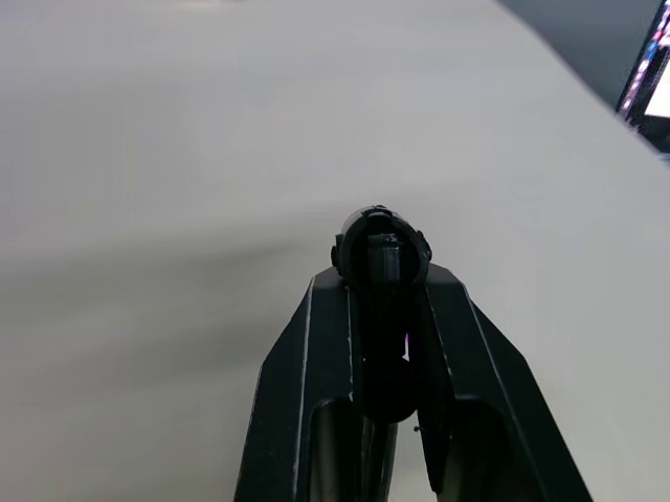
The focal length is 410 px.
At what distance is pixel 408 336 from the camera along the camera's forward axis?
0.08 meters

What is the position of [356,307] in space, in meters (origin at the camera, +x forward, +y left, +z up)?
(0.075, -0.004, -0.011)

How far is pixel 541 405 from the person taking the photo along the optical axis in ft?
0.20

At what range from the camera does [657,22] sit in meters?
0.52

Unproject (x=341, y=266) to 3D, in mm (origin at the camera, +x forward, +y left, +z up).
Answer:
(81, -2, -4)

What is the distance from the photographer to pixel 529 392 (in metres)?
0.06

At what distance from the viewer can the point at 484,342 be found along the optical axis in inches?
2.62

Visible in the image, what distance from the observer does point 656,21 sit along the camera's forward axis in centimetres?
52.4

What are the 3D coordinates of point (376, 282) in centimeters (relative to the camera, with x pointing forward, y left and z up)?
(7.8, -0.8, -0.7)

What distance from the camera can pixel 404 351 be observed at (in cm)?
8.1

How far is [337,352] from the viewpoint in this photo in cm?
6.6

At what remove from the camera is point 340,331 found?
70 mm
